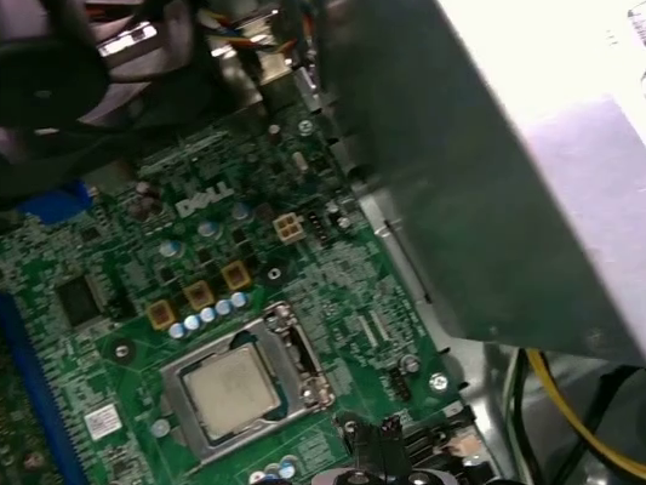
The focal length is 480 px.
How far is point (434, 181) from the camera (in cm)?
13.8
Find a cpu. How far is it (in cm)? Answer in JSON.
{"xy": [232, 388], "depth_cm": 20.6}
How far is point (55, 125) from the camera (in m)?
0.142
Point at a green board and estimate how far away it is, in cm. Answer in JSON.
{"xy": [119, 317], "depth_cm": 20.8}
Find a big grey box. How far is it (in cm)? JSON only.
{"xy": [544, 183], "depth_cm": 8.1}
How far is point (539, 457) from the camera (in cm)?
21.9
